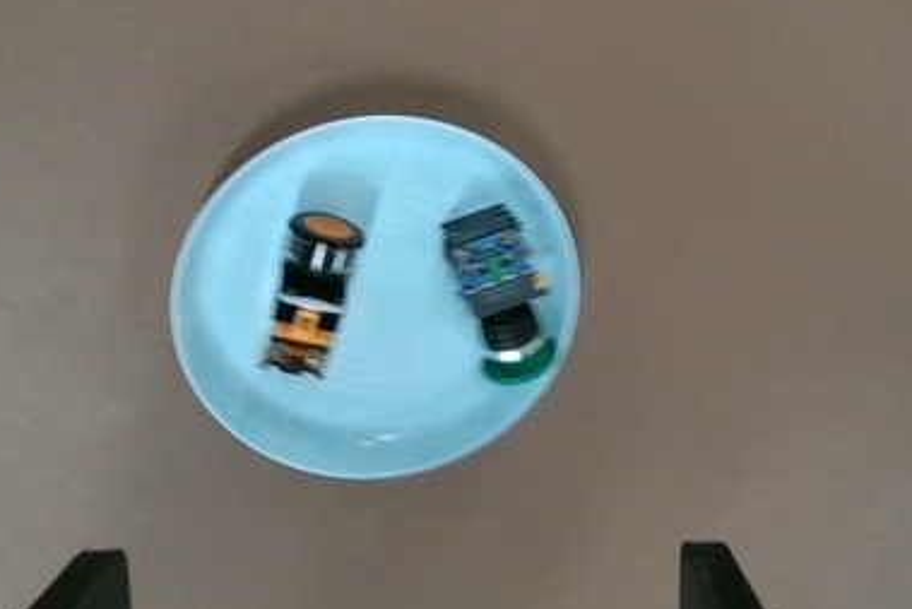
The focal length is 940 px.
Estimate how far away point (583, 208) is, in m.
0.447
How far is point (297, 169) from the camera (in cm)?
40.7
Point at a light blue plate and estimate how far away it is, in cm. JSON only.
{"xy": [405, 403], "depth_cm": 46.5}
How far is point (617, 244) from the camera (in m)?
0.457
